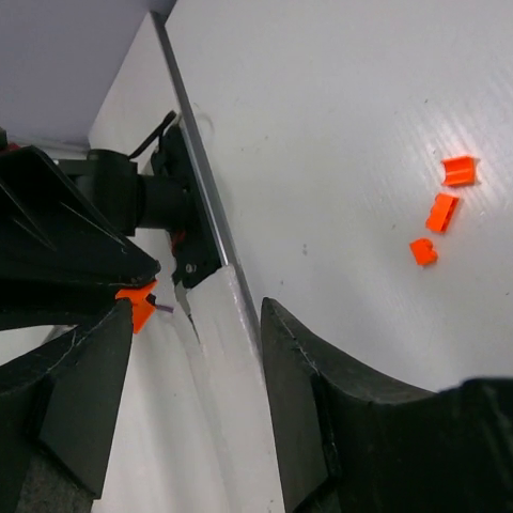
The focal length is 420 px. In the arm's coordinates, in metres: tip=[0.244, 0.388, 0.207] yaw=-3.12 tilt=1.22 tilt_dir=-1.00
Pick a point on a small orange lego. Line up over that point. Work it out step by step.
Small orange lego: at (442, 208)
Spot straight below the gripper: (458, 294)
Error right in the image ~ -0.005 m
Error up in the image ~ 0.053 m
Image right, in the arm's axes = (cos(yaw), sin(yaw)) = (cos(-3.12), sin(-3.12)) = (-1.000, -0.022)
Image up, in the arm's axes = (-sin(yaw), cos(yaw)) = (0.022, -1.000)
Move = error right * image right + error up * image up = -0.005 * (-1.000, -0.022) + 0.053 * (0.022, -1.000) = (0.006, -0.053) m
New position = tip + move = (0.244, 0.388) + (0.006, -0.053) = (0.250, 0.335) m
Distance to move = sqrt(0.006**2 + (-0.053)**2) = 0.053 m
Lined up before the move (within 0.02 m)? 0.053 >= 0.02, so no
